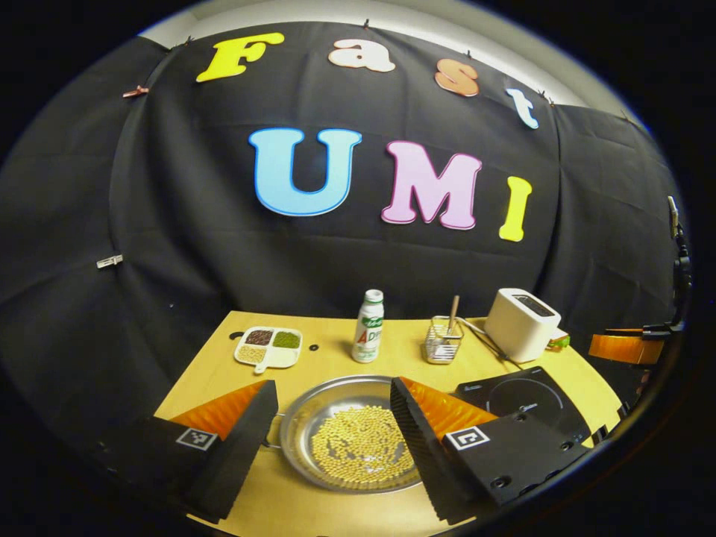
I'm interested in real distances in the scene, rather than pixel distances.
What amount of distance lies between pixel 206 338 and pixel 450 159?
1.130m

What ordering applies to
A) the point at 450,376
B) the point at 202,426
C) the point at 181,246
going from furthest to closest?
the point at 181,246, the point at 450,376, the point at 202,426

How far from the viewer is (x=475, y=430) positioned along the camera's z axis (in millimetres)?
67

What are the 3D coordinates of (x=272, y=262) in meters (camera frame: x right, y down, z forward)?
(-0.267, -0.021, 0.713)

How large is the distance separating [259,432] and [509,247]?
1027 mm

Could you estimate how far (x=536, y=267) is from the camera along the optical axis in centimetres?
90.1

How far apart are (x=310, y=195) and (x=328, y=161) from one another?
0.132 m

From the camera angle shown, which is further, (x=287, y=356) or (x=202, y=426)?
(x=287, y=356)

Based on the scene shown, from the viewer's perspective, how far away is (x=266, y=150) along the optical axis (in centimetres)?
59.6

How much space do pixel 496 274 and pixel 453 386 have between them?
603 mm

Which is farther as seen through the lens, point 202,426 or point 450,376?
point 450,376

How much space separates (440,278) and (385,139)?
57.1 centimetres

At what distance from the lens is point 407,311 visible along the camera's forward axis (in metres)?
0.847

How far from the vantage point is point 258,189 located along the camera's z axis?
629 mm

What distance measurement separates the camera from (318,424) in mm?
332

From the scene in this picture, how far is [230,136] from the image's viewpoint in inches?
21.64

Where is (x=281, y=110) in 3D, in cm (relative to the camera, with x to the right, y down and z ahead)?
(-21.8, -56.1, 55.6)

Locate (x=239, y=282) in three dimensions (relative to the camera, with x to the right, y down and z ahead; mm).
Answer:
(-377, 49, 696)

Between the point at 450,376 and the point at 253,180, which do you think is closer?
the point at 450,376

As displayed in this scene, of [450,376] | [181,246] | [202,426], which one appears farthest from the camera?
[181,246]

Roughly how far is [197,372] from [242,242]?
1.472 feet

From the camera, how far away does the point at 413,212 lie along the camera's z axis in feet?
2.434

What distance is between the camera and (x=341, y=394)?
385 millimetres
